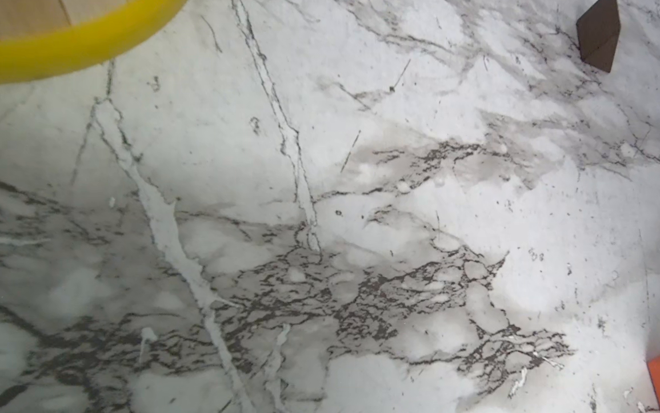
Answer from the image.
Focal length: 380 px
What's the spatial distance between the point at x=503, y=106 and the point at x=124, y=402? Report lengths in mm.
204 mm.
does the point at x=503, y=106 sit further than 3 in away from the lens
Yep.
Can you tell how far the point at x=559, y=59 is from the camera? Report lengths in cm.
22.9 cm.
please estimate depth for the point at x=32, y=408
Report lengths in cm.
11.4 cm.
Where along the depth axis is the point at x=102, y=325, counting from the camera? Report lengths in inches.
4.9 in.
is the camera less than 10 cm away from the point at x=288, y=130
Nope.
